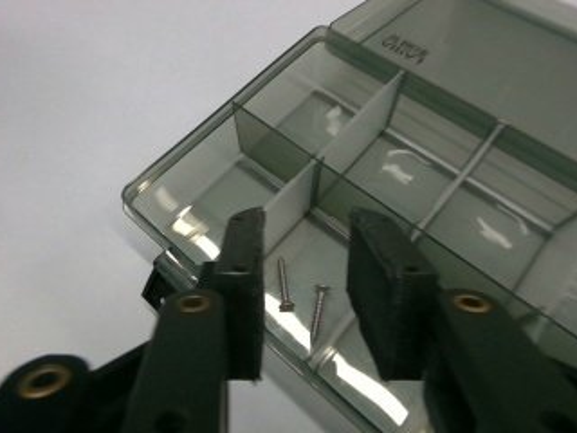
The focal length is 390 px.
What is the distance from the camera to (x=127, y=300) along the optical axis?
0.570 feet

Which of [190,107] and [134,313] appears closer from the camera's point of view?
[134,313]

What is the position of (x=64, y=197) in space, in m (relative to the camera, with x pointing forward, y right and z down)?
(0.198, -0.116, -0.010)

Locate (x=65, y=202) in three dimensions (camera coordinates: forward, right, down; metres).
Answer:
(0.196, -0.115, -0.007)

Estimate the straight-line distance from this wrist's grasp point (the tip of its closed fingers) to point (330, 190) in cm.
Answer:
6.2

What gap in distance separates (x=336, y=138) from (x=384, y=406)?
0.108 meters

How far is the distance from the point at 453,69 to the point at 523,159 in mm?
86

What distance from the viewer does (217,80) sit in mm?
234

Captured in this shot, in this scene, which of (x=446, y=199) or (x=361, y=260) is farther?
(x=446, y=199)

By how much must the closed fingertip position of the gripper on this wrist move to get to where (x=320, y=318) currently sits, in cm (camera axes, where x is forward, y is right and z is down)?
(5.6, 0.9, 3.7)

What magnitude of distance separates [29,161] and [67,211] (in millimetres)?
43

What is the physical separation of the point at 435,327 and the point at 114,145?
197mm

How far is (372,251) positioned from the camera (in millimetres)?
85

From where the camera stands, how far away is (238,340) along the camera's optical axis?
0.252 ft

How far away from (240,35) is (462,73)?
5.42 inches

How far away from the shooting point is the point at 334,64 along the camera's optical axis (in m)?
0.210

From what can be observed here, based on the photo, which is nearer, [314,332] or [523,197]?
[314,332]

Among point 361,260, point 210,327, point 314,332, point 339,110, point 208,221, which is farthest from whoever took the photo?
point 339,110

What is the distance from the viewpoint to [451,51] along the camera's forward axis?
0.778ft

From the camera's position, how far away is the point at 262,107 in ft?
0.645

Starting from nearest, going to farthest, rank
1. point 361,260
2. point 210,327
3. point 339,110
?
point 210,327
point 361,260
point 339,110

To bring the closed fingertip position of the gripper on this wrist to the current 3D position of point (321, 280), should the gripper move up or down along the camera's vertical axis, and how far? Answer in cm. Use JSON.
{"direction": "down", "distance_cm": 2.2}

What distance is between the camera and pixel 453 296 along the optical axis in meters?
0.071

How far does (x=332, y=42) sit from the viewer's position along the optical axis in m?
0.196

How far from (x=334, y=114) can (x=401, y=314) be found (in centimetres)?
16.4

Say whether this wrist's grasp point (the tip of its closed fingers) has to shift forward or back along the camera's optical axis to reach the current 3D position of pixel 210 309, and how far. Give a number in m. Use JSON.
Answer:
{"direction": "back", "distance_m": 0.044}

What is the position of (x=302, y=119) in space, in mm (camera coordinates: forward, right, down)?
(218, 7, -54)
